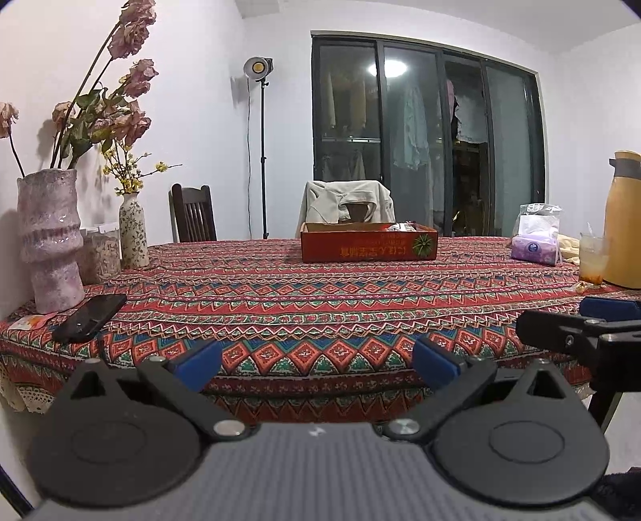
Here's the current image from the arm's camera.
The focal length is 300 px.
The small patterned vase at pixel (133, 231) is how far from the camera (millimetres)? The depth is 638 millimetres.
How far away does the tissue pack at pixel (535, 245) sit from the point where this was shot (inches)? Roughly 24.9 inches.
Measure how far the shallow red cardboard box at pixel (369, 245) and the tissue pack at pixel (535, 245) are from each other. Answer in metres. It comes to 0.455 metres.
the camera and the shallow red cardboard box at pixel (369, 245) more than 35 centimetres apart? Yes.
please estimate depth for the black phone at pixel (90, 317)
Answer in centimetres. The camera is 34.1 centimetres from the black phone at pixel (90, 317).
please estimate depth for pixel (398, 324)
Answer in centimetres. The camera is 35.3 centimetres from pixel (398, 324).
